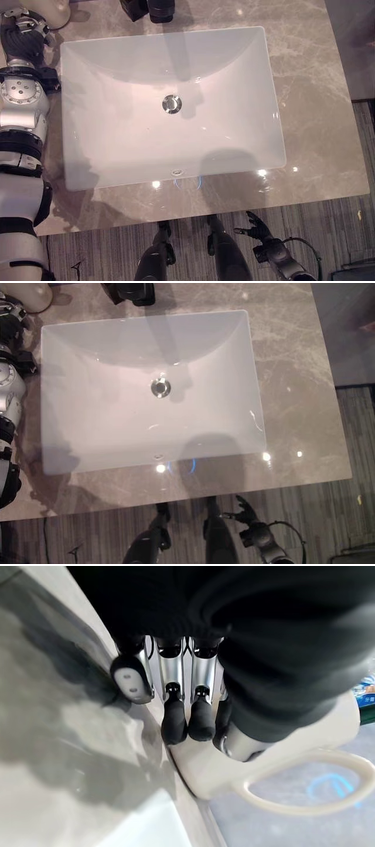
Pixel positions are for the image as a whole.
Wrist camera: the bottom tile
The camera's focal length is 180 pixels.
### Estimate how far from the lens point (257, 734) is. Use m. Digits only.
0.082

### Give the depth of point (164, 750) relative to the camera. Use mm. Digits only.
146

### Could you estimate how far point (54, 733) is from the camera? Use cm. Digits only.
5.1

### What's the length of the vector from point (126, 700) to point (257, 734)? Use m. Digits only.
0.078

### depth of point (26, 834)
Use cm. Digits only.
3.5

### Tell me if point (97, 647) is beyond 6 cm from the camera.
yep

